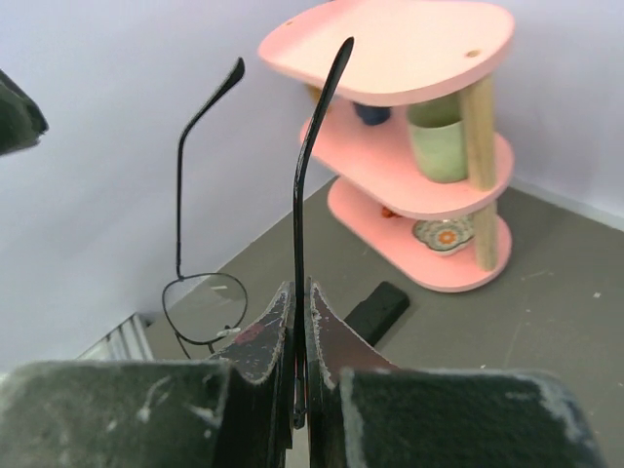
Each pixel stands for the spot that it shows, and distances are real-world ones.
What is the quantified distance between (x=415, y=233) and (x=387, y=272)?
0.09m

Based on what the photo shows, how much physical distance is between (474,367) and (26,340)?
0.81 metres

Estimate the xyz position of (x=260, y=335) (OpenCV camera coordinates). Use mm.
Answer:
(-12, 24, 92)

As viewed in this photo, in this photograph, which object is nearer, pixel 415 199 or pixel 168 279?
pixel 415 199

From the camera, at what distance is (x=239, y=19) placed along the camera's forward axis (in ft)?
2.25

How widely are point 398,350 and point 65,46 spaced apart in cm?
67.9

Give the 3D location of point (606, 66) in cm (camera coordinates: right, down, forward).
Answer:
(37.5, -21.7, 48.0)

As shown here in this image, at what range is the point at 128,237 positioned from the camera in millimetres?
761

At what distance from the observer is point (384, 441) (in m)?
0.03

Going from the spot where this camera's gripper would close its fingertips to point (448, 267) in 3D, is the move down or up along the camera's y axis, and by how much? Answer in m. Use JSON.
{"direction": "down", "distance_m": 0.028}

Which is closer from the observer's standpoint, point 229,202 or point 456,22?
point 456,22

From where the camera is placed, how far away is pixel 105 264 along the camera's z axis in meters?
0.76

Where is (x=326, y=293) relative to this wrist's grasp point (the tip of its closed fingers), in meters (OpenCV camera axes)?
(0.029, 0.082, 0.542)

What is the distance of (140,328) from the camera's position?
80.9cm

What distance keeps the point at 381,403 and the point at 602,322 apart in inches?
23.86

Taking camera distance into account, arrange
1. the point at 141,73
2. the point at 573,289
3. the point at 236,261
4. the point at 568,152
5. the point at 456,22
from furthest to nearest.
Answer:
1. the point at 236,261
2. the point at 141,73
3. the point at 568,152
4. the point at 573,289
5. the point at 456,22

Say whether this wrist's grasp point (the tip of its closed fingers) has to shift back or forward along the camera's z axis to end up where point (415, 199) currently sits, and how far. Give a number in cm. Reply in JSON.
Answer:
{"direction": "forward", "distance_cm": 34.1}

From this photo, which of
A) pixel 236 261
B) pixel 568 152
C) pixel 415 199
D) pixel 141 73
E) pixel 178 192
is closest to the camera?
pixel 415 199

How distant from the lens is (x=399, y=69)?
38.5 centimetres

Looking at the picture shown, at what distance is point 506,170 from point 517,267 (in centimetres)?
19.9

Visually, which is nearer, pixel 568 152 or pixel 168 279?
pixel 568 152

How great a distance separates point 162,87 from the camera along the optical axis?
66.9cm

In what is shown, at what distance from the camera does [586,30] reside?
0.47 meters

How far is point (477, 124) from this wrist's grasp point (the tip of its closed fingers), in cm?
33.0

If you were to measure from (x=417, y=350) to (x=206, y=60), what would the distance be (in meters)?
0.61

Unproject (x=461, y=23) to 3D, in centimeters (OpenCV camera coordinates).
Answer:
(15.8, -22.5, 39.9)

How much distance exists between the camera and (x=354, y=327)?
1.938 feet
